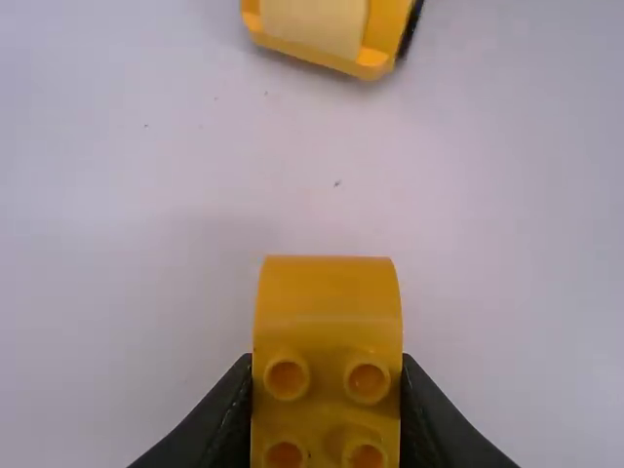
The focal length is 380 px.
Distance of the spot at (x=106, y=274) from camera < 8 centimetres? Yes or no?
No.
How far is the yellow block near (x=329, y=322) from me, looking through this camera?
8.1 centimetres.
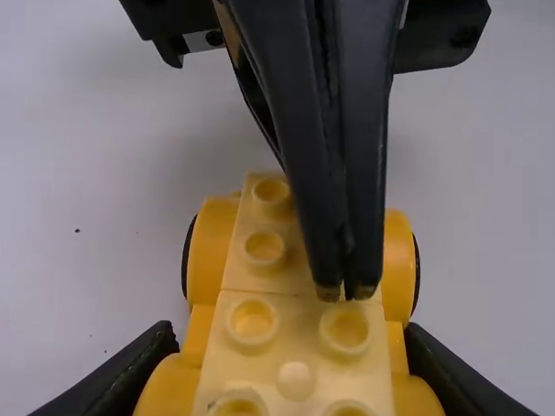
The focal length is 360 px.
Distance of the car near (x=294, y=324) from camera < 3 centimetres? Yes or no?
No.
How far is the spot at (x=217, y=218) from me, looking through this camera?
9.1 centimetres.
